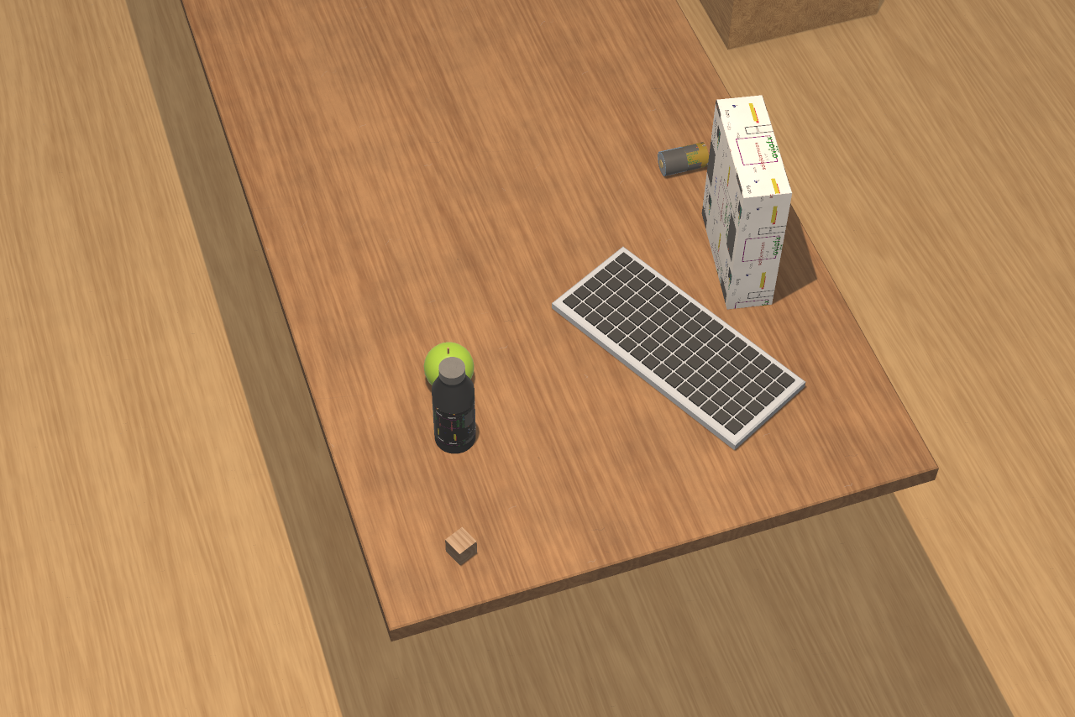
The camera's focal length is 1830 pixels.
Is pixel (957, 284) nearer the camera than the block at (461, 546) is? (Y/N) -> N
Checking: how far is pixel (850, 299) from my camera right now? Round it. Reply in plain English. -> About 3.3 m.
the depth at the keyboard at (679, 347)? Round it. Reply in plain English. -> The keyboard at (679, 347) sits about 2.2 m away.
